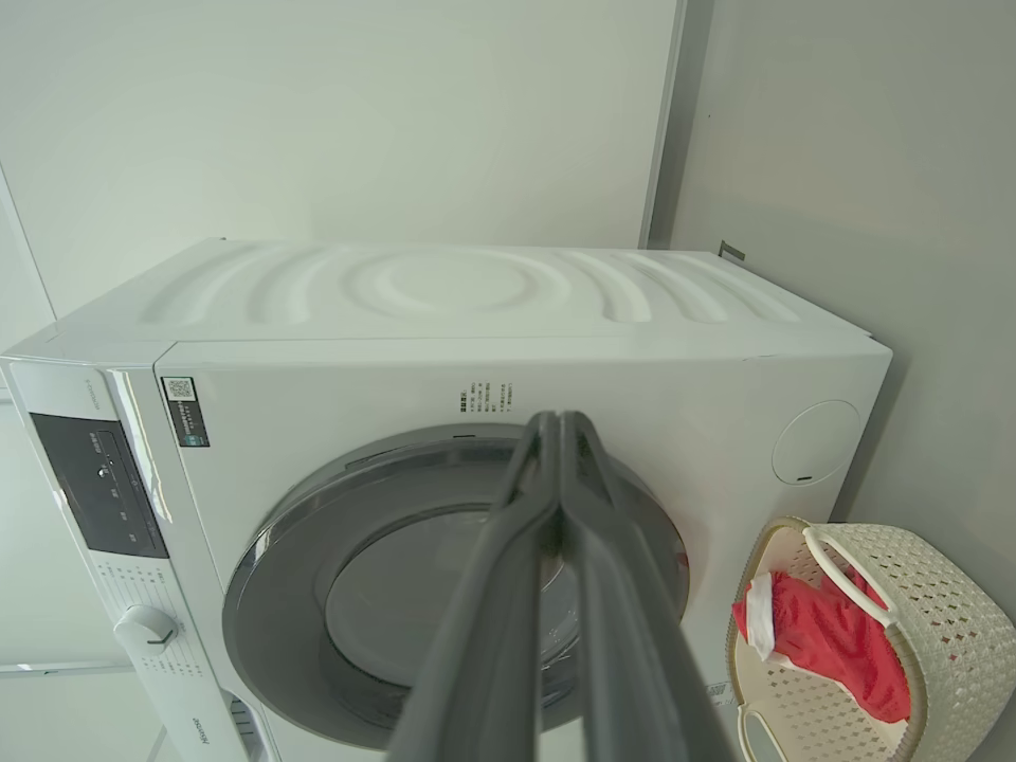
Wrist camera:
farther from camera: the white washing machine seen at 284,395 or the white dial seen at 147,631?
The white dial
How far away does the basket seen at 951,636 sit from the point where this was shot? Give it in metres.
About 0.40 m
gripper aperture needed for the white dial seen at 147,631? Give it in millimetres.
About 53 mm
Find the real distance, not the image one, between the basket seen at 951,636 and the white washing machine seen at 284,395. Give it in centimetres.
About 57 cm
